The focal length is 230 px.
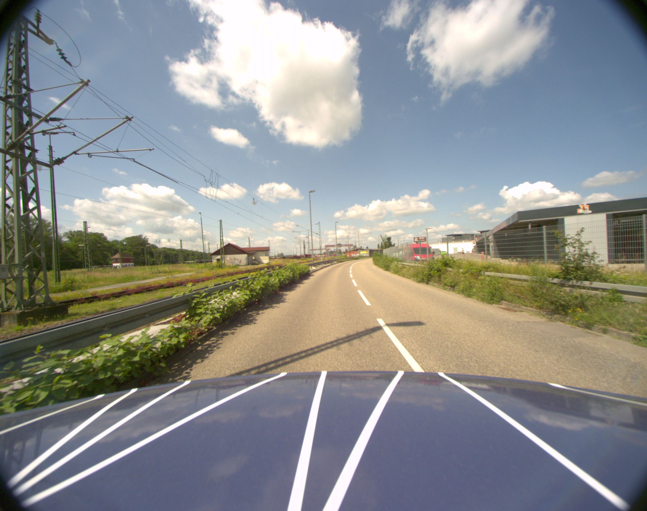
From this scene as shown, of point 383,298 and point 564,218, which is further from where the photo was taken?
point 564,218

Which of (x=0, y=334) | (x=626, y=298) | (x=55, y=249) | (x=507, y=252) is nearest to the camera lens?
(x=626, y=298)

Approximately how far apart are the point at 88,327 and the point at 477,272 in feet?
45.3

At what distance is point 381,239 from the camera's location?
54.5 metres

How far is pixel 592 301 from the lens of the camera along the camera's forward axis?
4662 millimetres

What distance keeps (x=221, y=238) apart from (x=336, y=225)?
30.0 meters

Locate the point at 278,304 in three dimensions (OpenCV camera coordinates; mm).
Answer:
(-1611, 1633, 7969)

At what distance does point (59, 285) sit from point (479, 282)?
2823 centimetres

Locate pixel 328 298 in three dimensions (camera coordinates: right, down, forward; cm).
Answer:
(16, 158, 900)

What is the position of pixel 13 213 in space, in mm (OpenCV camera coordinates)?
(-10071, -1436, 7340)

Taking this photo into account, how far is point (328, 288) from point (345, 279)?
4.46 m

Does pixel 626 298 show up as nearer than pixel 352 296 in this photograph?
Yes

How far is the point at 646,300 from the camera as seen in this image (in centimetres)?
388

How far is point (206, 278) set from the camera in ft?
77.5

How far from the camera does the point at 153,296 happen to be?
1337 cm

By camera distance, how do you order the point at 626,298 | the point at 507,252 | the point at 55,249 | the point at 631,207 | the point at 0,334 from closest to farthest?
1. the point at 626,298
2. the point at 0,334
3. the point at 507,252
4. the point at 631,207
5. the point at 55,249

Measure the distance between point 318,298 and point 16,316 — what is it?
963cm

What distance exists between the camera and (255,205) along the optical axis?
2000cm

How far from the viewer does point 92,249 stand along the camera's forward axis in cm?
5384

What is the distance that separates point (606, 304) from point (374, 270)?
66.1ft

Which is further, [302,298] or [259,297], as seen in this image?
[302,298]

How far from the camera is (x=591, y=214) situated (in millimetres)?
13726

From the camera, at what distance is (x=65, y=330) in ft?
21.4
